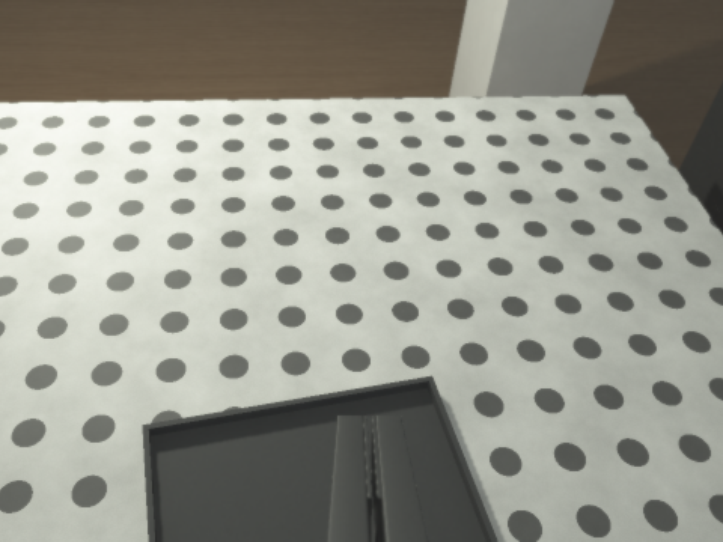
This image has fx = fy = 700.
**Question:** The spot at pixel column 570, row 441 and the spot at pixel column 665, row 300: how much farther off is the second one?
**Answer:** ~4.0 inches

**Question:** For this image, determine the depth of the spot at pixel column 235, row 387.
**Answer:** ~19.8 inches

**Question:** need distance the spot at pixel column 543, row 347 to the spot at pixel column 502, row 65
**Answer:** ~40.4 inches

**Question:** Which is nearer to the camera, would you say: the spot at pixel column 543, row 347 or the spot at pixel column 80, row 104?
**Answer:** the spot at pixel column 543, row 347

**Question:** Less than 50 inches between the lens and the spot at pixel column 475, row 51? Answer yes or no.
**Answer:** no

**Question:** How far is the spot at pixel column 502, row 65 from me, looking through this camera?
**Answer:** ~57.0 inches

